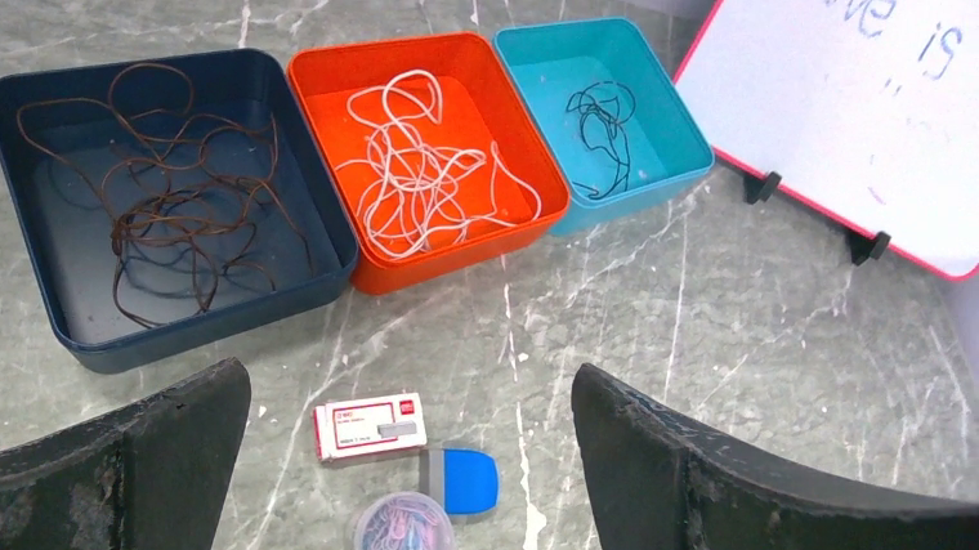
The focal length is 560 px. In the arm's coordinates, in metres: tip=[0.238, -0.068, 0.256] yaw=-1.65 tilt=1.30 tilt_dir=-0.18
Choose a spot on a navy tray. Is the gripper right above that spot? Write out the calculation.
Navy tray: at (8, 170)
Where the gripper would land: (288, 463)
Gap right in the picture: about -0.183 m
Gap up in the picture: about 0.147 m
Picture right, in the arm's axes = (cos(yaw), sin(yaw)) = (cos(-1.65), sin(-1.65)) = (-0.079, -0.997)
Picture up, in the arm's axes = (-sin(yaw), cos(yaw)) = (0.997, -0.079)
Move = gap right * picture right + gap up * picture up = -0.183 * (-0.079, -0.997) + 0.147 * (0.997, -0.079) = (0.161, 0.171) m
Goal = tip + move = (0.238, -0.068) + (0.161, 0.171) = (0.399, 0.103) m
Distance to move = sqrt(0.161^2 + 0.171^2) = 0.235 m
Lined up (within 0.02 m)? 0.235 >= 0.02, so no
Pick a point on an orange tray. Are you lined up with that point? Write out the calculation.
Orange tray: at (455, 263)
Where the gripper would land: (288, 463)
Gap right in the picture: about 0.108 m
Gap up in the picture: about 0.156 m
Picture right, in the arm's axes = (cos(yaw), sin(yaw)) = (cos(-1.65), sin(-1.65)) = (-0.079, -0.997)
Picture up, in the arm's axes = (-sin(yaw), cos(yaw)) = (0.997, -0.079)
Move = gap right * picture right + gap up * picture up = 0.108 * (-0.079, -0.997) + 0.156 * (0.997, -0.079) = (0.147, -0.120) m
Goal = tip + move = (0.238, -0.068) + (0.147, -0.120) = (0.385, -0.188) m
Distance to move = sqrt(0.147^2 + (-0.120)^2) = 0.190 m
Lined up (within 0.02 m)? 0.190 >= 0.02, so no
